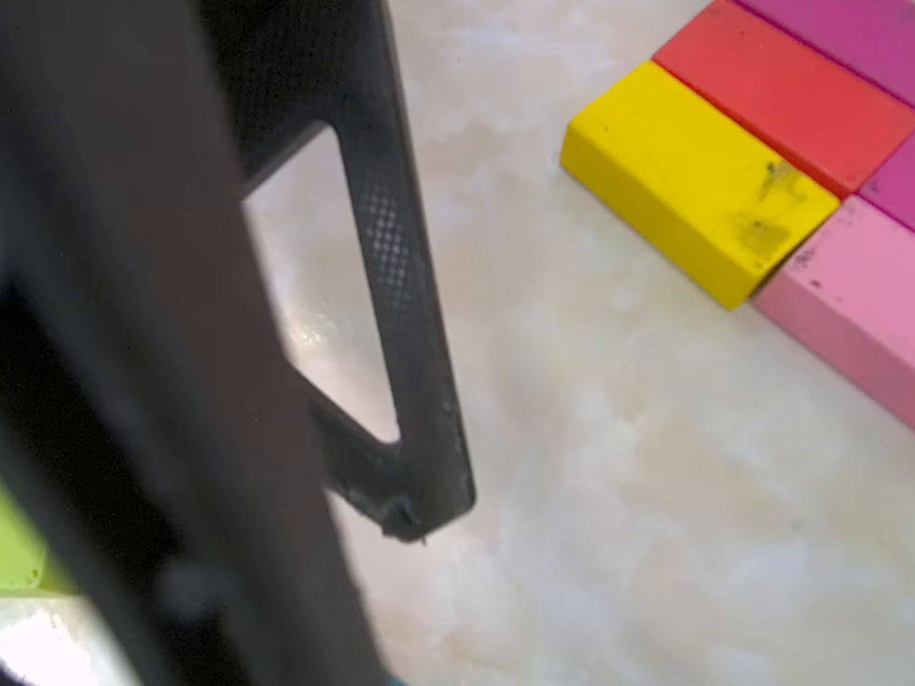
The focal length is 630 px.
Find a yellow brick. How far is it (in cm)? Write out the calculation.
Pixel: (715, 199)
Edge pixels: (601, 97), (784, 256)
Size in pixels = sqrt((784 - 601)^2 + (256 - 97)^2) = 242 px
Physical size: about 5.9 cm
Depth = focal length * physical size / size in pixels = 630 * 5.9 / 242 = 15.4 cm
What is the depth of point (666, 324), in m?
0.157
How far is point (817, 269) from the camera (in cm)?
14.2
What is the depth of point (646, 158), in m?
0.157
